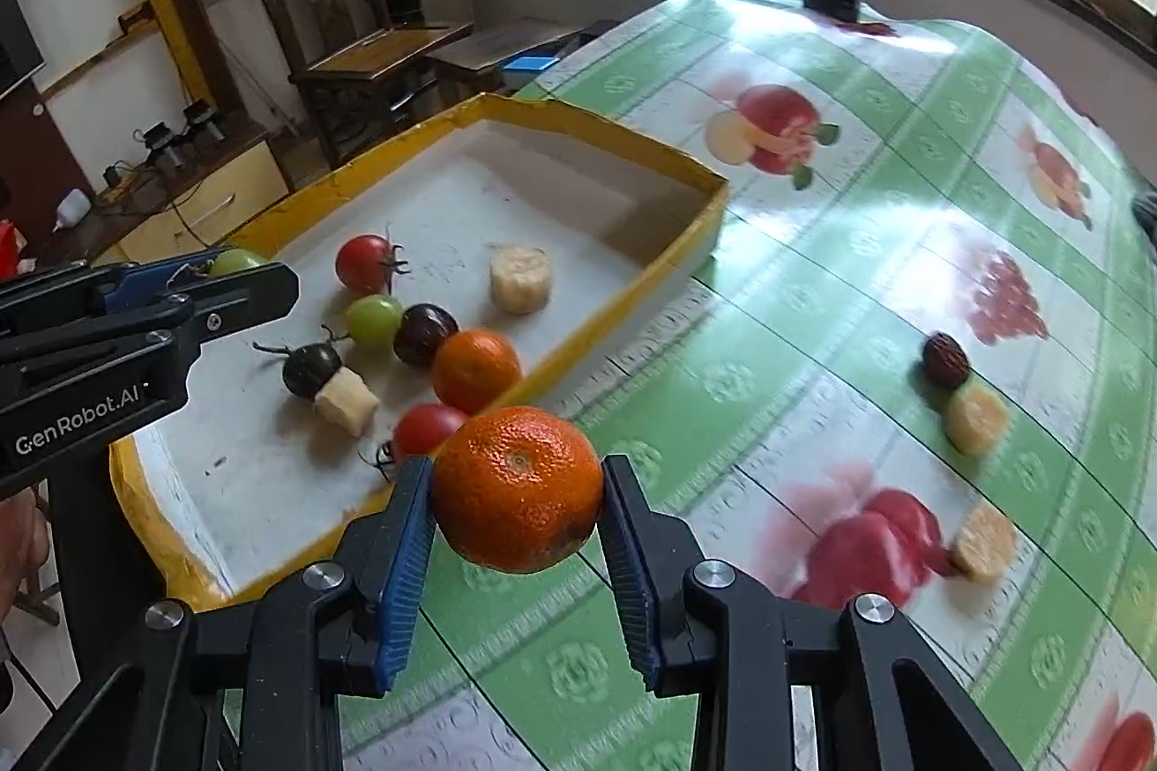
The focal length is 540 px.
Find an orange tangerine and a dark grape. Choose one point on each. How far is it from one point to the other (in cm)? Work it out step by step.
Orange tangerine: at (517, 489), depth ≈ 10.0 cm
Dark grape: at (944, 361), depth ≈ 18.5 cm
Difference in the image plane ≈ 19.5 cm
Depth difference = 18.5 - 10.0 = 8.5 cm
Distance = √(difference in the image plane² + depth difference²) = √(19.5² + 8.5²) = 21.3 cm
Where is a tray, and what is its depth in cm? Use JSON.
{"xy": [625, 308], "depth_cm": 21.0}
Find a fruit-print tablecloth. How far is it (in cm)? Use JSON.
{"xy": [810, 326], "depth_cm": 22.9}
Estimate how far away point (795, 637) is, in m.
0.065
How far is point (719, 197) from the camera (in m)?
0.231
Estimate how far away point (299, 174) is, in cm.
176.2
